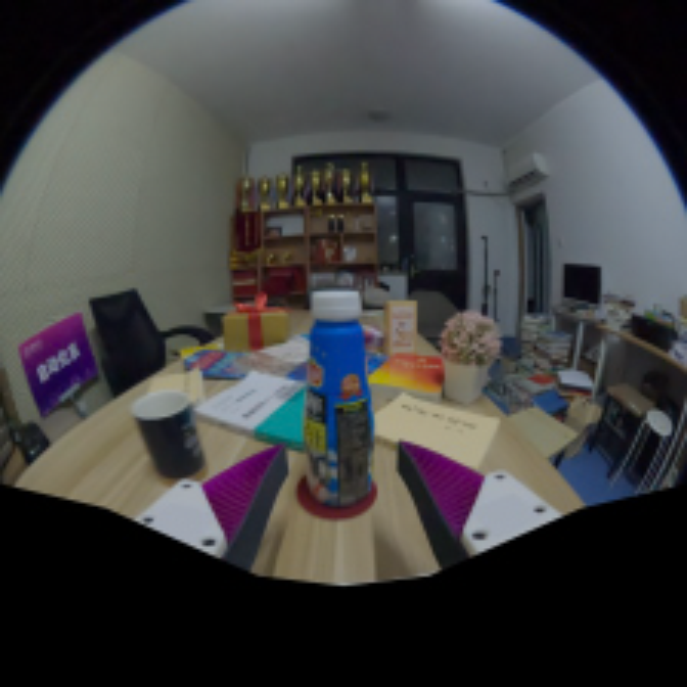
What is the direct line distance between the dark cup at pixel column 167, row 433 and point column 203, row 286 in centimetres? Roughly is fine. Answer: 275 centimeters.
Of the two, the black office chair at pixel column 130, row 332 and the dark cup at pixel column 167, row 433, which one is farther back? Answer: The black office chair.
What's the distance between point column 372, row 191 and the black office chair at pixel column 130, row 332 in centimetres? Roughly is fine. Answer: 302 centimeters.
Please estimate how far point column 565, row 302 lies from point column 194, row 200. Measure in centimetres. Roughly is fine. Answer: 396 centimeters.
I need to know which is nearer the camera, point column 372, row 191 or point column 504, row 326. Answer: Point column 372, row 191.
Tell me which of point column 409, row 280 and point column 565, row 302 sits nearer to the lens. Answer: Point column 565, row 302.
Identify the one closer to the camera: point column 194, row 200 or point column 203, row 286. Answer: Point column 194, row 200.
